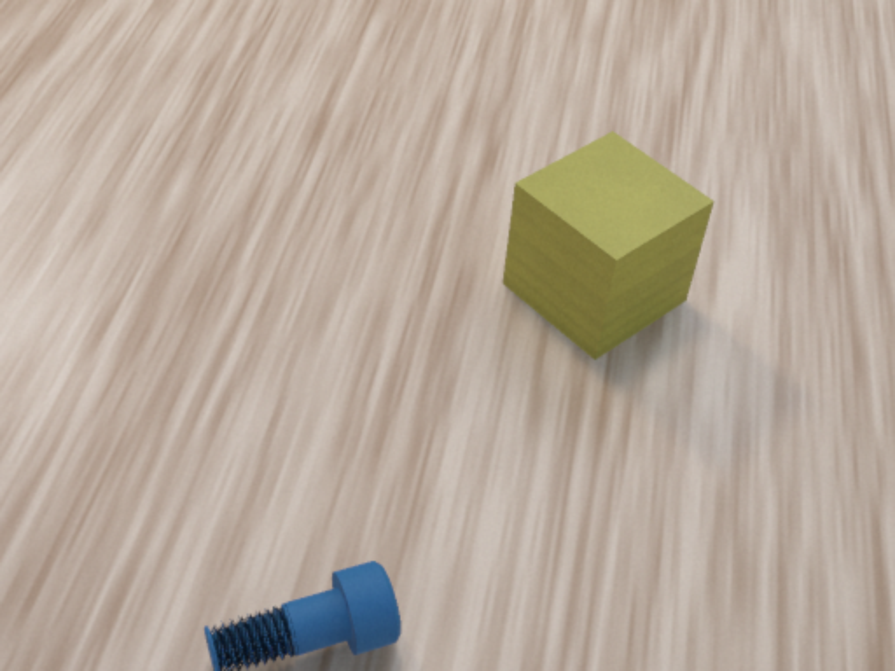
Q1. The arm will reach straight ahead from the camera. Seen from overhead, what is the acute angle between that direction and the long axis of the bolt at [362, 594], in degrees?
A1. 66

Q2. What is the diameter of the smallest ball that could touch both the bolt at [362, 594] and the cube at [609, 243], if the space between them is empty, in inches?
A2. 3.1

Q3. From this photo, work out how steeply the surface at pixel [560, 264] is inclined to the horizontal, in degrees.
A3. 90

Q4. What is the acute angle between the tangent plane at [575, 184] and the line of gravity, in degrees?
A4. 90

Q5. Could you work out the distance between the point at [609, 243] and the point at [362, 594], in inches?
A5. 3.7

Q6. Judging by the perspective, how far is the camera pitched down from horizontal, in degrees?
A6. 47

